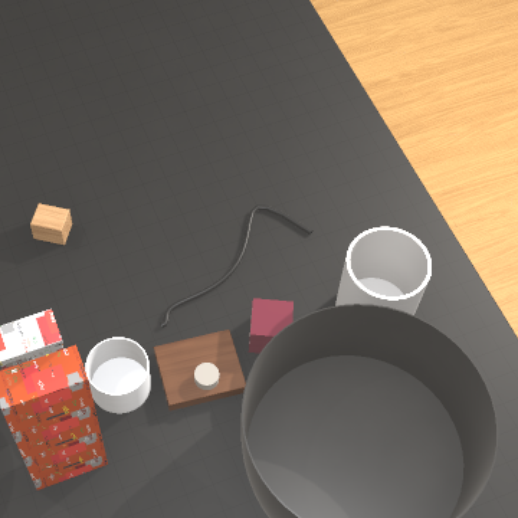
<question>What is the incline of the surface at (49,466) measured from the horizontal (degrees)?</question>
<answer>90</answer>
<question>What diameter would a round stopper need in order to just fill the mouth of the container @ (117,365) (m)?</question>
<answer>0.06</answer>
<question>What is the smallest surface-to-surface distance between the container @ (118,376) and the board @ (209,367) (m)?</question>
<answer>0.01</answer>
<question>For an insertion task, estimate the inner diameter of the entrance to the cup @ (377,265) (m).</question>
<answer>0.07</answer>
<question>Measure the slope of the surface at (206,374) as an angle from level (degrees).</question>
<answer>1</answer>
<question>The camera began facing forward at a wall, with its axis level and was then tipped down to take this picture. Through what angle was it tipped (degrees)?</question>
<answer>59</answer>
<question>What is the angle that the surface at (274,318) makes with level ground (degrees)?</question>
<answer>0</answer>
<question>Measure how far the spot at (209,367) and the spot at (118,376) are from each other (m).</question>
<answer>0.09</answer>
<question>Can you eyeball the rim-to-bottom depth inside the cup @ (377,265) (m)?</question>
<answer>0.09</answer>
